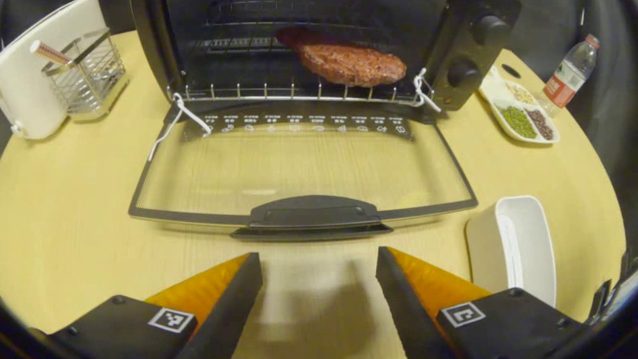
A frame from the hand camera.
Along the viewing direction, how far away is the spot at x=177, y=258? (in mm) approx. 179 millimeters
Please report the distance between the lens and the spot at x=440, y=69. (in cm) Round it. approx. 21 centimeters
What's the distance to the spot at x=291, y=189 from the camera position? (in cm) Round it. approx. 22 centimeters
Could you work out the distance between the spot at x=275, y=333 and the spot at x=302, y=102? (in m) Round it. approx. 0.25 meters
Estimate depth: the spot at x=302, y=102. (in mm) approx. 251 millimeters
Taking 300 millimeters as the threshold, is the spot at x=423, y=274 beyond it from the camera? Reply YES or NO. NO
